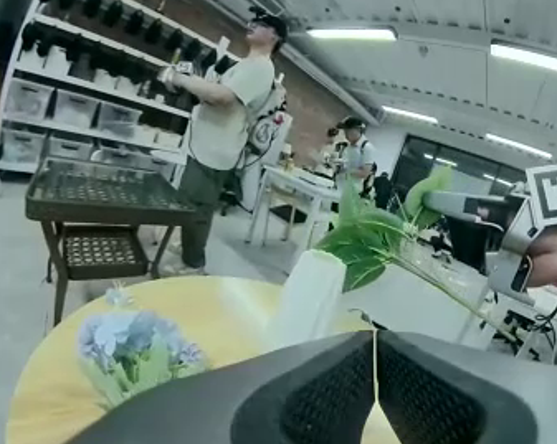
I'd like the distance from the camera to the vase @ column 306, row 292.
Answer:
It's 0.25 m away.
distance from camera to the spot at column 400, row 146?
Answer:
Looks like 4.37 m.
Quick check: how far is the spot at column 209, row 144 from the spot at column 362, row 85?
Answer:
Estimated: 4.04 m.
Tell me by how much the spot at column 362, row 85 is farther from the camera than the spot at column 488, row 134.
Answer:
Something like 1.02 m.
Please report the distance between the lens and the spot at column 296, row 129.
Answer:
Around 4.57 m.
How far away does the spot at column 209, row 144 sit from the point where this was shot?
Answer:
About 1.45 m from the camera.
The spot at column 240, row 27 — depth?
Answer:
Its depth is about 3.17 m.
Give the depth of the spot at column 258, row 312 relative to the camera.
Answer:
I'd say 0.49 m.
